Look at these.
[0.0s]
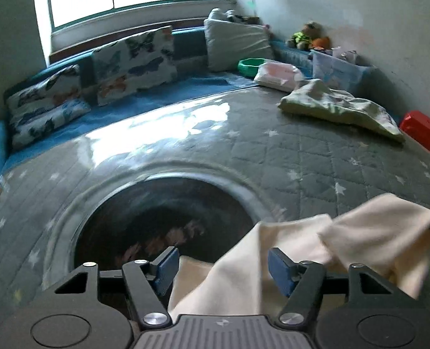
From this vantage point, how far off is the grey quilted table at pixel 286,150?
14.6 in.
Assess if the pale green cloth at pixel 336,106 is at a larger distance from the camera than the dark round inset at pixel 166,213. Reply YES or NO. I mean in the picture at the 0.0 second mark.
YES.
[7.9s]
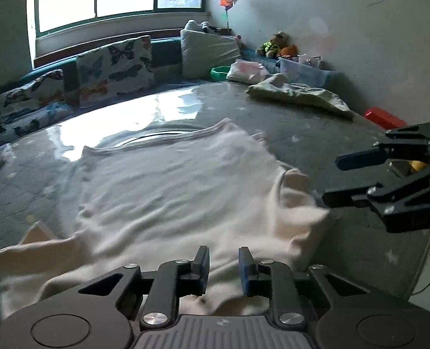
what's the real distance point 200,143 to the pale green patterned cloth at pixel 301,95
13.5 in.
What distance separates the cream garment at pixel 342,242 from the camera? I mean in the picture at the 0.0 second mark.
6.3 in.
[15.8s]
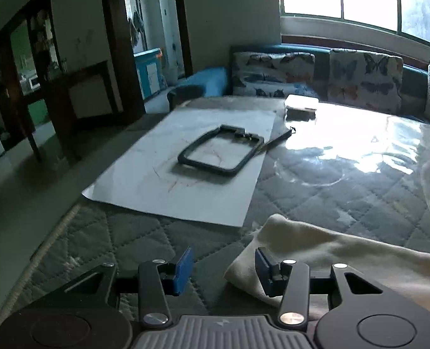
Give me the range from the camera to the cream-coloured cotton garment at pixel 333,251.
6.5 in.
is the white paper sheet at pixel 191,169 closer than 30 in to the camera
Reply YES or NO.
YES.
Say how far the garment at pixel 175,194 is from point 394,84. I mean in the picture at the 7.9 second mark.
68.0 in.
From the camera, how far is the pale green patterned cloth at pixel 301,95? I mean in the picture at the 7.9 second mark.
22.3 in.
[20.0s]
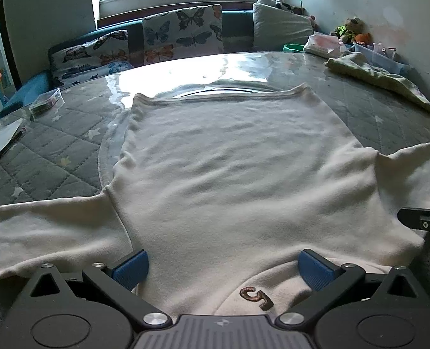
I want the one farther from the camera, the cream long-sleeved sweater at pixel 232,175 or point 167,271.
The cream long-sleeved sweater at pixel 232,175.
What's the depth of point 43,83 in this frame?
46.4 in.
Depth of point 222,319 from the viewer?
2.3 in.
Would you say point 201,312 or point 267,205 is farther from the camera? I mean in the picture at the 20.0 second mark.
Point 267,205.
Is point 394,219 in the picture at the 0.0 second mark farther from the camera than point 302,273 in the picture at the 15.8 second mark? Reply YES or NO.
YES.
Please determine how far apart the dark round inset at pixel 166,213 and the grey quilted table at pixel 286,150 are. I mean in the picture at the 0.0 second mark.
8.5 in.
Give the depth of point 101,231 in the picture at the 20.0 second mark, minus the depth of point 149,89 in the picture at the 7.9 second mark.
-58.0 in.
